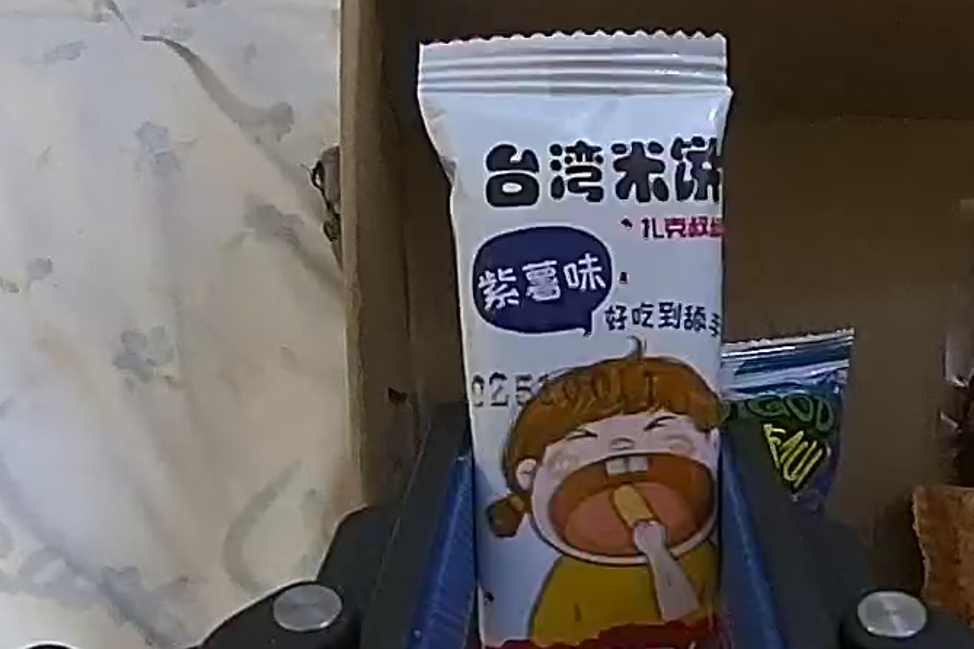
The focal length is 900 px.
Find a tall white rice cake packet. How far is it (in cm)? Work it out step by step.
Location: (575, 146)
Opposite edges: (471, 407), (718, 392)
Size in pixels = √((718 − 471)² + (407 − 392)²) = 247 px
Physical size ≈ 3.1 cm
Depth = focal length × physical size ÷ size in pixels = 900 × 3.1 ÷ 247 = 11.3 cm
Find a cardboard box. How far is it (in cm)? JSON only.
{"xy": [923, 34], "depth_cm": 21.9}
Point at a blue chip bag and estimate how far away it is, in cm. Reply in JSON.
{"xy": [786, 383], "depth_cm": 23.5}
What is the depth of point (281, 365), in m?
0.280
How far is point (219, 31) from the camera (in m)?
0.374
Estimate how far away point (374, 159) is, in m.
0.167
